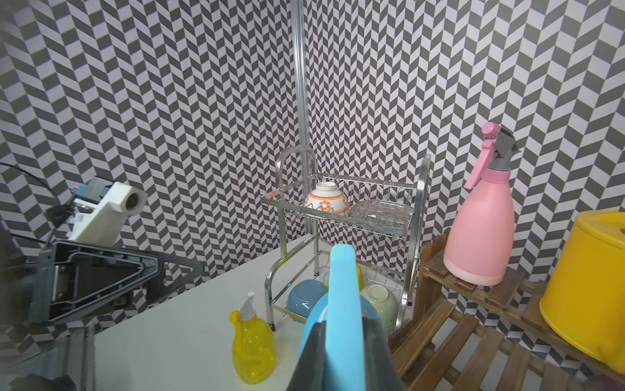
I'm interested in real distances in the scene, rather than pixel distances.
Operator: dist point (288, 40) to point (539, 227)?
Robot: Looks like 85.7 cm.
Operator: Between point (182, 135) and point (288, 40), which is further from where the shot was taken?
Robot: Point (288, 40) is further away.
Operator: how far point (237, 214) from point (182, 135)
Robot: They're about 30.4 cm apart.
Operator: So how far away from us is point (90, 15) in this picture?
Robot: 46.0 cm from the camera.
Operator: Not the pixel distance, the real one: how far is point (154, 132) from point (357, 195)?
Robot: Estimated: 62.0 cm.
